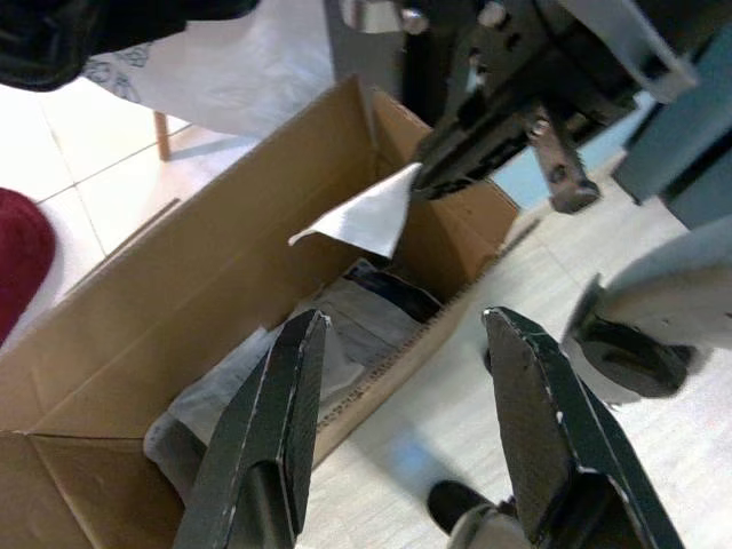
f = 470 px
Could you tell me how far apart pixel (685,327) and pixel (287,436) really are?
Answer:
304 mm
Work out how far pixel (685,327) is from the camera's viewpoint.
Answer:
290 mm
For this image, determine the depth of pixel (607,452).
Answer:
67 mm
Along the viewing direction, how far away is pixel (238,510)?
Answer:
62 mm
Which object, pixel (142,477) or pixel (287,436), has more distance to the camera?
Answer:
pixel (142,477)
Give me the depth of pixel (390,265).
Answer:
640 mm
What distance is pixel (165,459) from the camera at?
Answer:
530 mm
